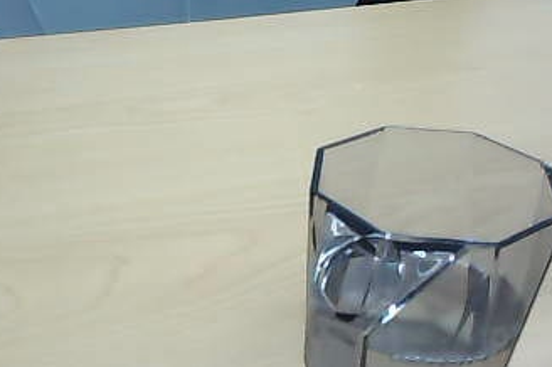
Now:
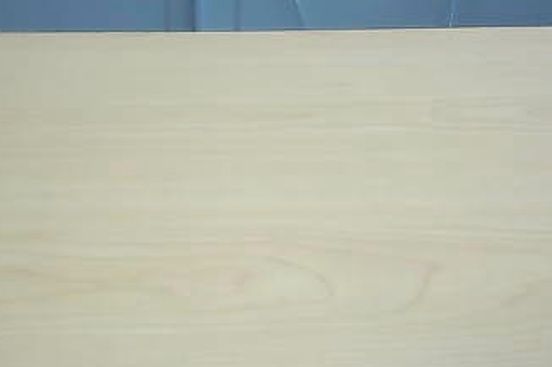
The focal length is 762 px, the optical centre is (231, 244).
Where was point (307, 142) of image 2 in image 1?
[2, 153]
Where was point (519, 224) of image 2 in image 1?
[204, 207]
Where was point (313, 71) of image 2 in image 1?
[13, 80]
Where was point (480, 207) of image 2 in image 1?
[169, 196]
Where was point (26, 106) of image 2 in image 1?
out of view
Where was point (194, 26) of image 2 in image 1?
out of view
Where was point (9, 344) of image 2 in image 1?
out of view
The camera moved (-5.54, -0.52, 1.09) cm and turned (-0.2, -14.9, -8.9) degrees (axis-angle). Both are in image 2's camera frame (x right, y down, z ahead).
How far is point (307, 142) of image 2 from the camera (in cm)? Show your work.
Same point in image 1: (2, 153)
Lens distortion: small
With the camera's turn undone = (2, 153) rotated by (0.2, 14.9, 8.9) degrees = (222, 136)
Disparity in x = 222 - 307 = -85 px
Pixels from centre = 222 - 231 = -9 px
Depth = (focal length · move right - pixels from centre · move ahead) / disparity = (762 · (-5.54) - (-9) · 1.09) / (-85) = (-4221.48 - (-9.81)) / (-85) = -4211.67 / (-85) = 49.5 cm
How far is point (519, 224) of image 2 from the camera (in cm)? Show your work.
Same point in image 1: (204, 207)
Lens distortion: small
With the camera's turn undone = (204, 207) rotated by (0.2, 14.9, 8.9) degrees = (411, 215)
Disparity in x = 411 - 519 = -108 px
Pixels from centre = 411 - 231 = 180 px
Depth = (focal length · move right - pixels from centre · move ahead) / disparity = (762 · (-5.54) - 180 · 1.09) / (-108) = (-4221.48 - 196.2) / (-108) = -4417.68 / (-108) = 40.9 cm
